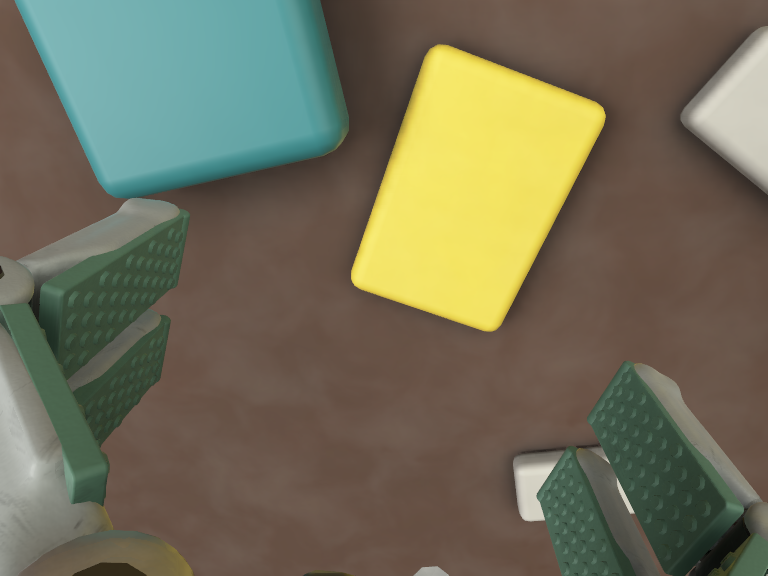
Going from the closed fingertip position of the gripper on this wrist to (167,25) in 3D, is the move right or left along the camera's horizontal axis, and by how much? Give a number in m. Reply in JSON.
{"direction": "left", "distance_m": 0.086}

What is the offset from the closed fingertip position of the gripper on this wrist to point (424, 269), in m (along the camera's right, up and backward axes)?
(0.022, 0.031, -0.134)

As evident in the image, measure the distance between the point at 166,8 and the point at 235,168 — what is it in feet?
0.21

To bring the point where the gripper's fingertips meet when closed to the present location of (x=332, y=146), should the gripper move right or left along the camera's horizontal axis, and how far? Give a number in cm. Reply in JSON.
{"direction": "left", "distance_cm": 2.2}

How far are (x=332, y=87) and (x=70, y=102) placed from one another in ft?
0.37

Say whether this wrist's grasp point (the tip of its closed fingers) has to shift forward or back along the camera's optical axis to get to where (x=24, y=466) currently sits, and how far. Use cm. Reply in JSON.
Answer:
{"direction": "back", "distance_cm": 8.1}

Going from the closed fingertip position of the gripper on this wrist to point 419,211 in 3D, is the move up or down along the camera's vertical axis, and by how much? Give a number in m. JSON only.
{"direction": "up", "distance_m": 0.060}

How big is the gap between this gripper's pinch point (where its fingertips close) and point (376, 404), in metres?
0.20

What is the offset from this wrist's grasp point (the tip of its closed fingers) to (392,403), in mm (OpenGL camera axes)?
(6, -54, -194)

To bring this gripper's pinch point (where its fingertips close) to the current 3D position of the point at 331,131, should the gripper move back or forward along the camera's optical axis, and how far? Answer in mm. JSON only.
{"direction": "forward", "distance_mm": 84}

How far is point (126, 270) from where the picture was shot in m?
0.10

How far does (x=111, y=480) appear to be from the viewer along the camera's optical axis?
1.234 ft

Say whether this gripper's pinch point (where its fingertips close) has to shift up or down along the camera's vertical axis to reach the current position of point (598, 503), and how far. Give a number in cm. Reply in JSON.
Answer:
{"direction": "down", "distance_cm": 3.1}

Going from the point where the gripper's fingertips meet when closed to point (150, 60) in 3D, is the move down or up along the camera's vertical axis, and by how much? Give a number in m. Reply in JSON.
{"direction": "up", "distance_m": 0.114}

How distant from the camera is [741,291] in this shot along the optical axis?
0.917 ft

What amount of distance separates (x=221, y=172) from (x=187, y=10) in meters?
0.06

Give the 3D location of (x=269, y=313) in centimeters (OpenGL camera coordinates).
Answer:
(-6.9, -1.5, -30.6)

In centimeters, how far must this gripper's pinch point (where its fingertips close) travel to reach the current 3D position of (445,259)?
14.0

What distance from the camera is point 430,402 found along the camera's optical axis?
0.33 meters

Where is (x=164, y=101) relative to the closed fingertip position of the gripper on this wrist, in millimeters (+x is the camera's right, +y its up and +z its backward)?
(-92, 100, -80)
